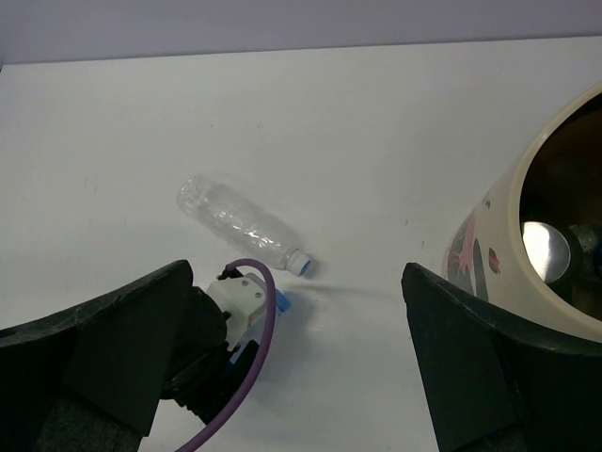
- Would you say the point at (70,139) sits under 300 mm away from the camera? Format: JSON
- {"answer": false}
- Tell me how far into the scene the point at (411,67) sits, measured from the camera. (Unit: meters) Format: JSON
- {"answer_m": 0.564}
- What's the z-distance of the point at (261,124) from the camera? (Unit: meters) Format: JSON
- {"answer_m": 0.587}
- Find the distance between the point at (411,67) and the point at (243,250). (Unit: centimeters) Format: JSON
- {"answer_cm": 37.8}
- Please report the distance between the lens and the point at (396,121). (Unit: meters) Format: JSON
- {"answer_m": 0.546}
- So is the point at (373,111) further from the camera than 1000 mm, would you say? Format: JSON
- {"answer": false}
